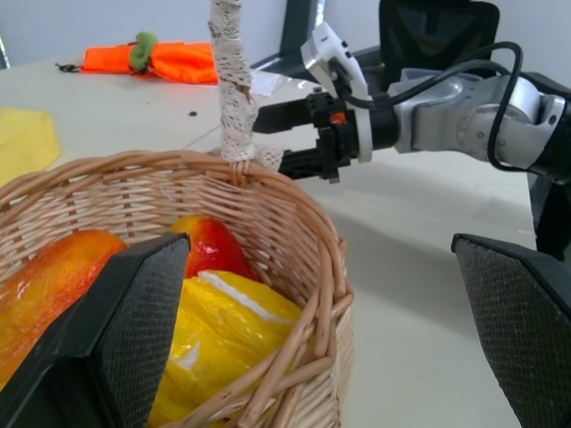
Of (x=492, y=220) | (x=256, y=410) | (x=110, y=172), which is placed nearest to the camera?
(x=256, y=410)

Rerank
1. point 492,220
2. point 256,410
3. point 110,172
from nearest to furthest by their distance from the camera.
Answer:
point 256,410, point 110,172, point 492,220

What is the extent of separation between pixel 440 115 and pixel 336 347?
0.753 ft

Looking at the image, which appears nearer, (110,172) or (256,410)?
(256,410)

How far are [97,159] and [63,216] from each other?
0.134 ft

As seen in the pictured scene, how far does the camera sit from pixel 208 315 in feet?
0.61

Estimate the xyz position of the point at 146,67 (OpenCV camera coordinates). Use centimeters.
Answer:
(-23.2, -24.5, 65.9)

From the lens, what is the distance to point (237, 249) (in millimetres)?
250

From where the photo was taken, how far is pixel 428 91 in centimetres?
30.8

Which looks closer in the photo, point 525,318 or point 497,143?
point 525,318

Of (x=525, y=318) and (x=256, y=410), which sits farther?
(x=256, y=410)

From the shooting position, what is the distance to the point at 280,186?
0.728 feet

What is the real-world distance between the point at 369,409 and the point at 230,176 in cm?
15.8

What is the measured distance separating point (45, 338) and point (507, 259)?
8.3cm

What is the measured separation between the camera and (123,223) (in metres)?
0.27

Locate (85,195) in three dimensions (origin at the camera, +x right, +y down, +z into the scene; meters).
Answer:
(-0.124, -0.012, 0.244)

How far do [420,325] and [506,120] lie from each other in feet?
0.52

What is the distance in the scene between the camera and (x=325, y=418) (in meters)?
0.15

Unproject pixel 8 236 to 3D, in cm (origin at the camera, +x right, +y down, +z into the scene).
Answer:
(-15.2, 1.3, 21.4)

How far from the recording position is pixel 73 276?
0.703 feet

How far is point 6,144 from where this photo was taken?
1.210 ft

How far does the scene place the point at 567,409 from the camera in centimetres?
6.1
